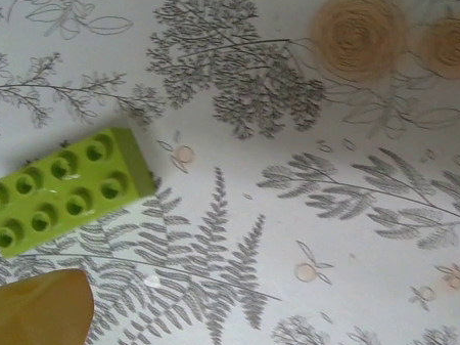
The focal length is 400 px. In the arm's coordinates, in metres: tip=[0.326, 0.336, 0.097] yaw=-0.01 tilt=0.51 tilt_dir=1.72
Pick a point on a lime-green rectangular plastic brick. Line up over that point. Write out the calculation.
Lime-green rectangular plastic brick: at (62, 189)
Spot straight below the gripper: (304, 229)
Gap right in the picture: about -0.096 m
Gap up in the picture: about 0.020 m
Picture right, in the arm's axes = (cos(yaw), sin(yaw)) = (cos(-0.01), sin(-0.01)) = (1.000, -0.010)
Picture up, in the arm's axes = (-sin(yaw), cos(yaw)) = (0.010, 1.000)
Move = gap right * picture right + gap up * picture up = -0.096 * (1.000, -0.010) + 0.020 * (0.010, 1.000) = (-0.096, 0.021) m
Target = tip + move = (0.326, 0.336) + (-0.096, 0.021) = (0.230, 0.357) m
Distance to move = sqrt((-0.096)^2 + 0.021^2) = 0.098 m
Lined up to begin with (within 0.02 m)? 0.098 >= 0.02, so no
